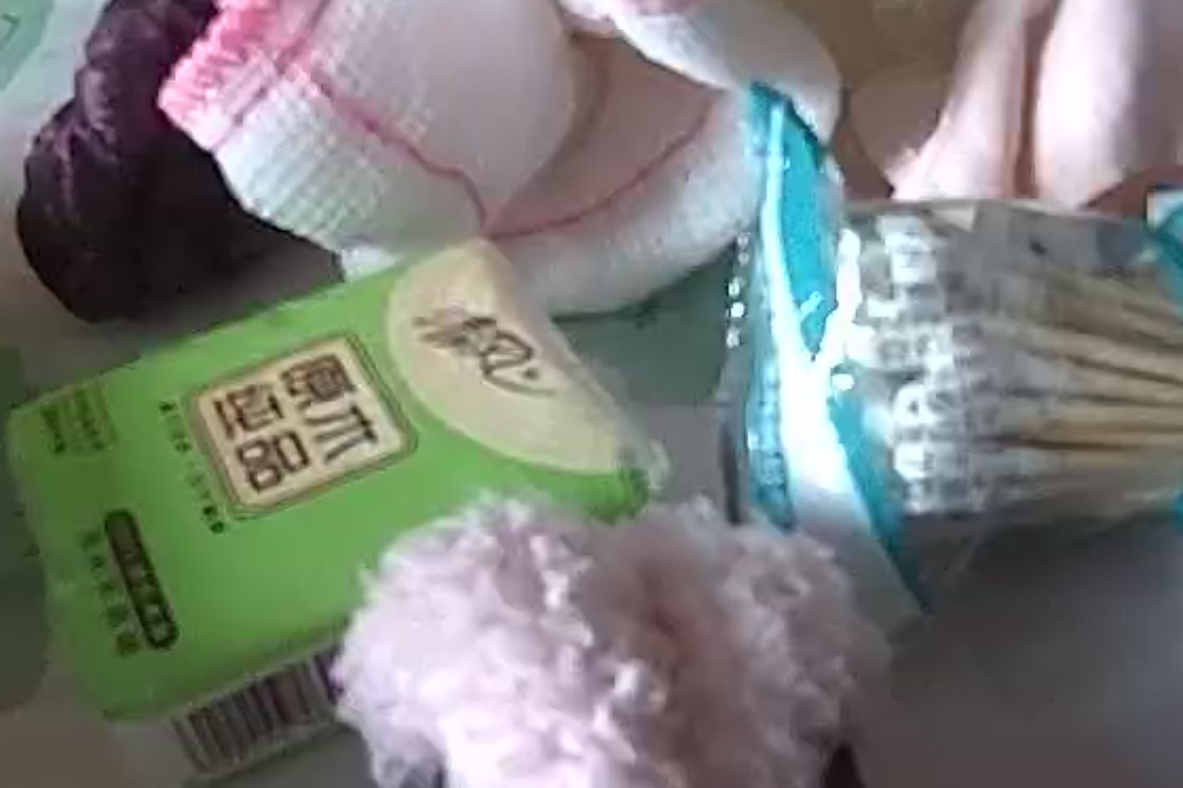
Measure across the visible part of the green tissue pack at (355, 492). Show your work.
True size: about 6.7 cm
Endpoints: (53, 620), (604, 387)
Apparent size = sqrt((604 - 53)^2 + (620 - 387)^2) = 598 px
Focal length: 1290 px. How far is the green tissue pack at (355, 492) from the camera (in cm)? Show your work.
Distance from the camera = focal length * true size / apparent size = 1290 * 6.7 / 598 = 14.5 cm
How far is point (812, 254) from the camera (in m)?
0.139
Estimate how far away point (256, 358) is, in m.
0.149
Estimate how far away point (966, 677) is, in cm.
15.5
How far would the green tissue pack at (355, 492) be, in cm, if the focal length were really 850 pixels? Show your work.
Distance from the camera = focal length * true size / apparent size = 850 * 6.7 / 598 = 9.5 cm
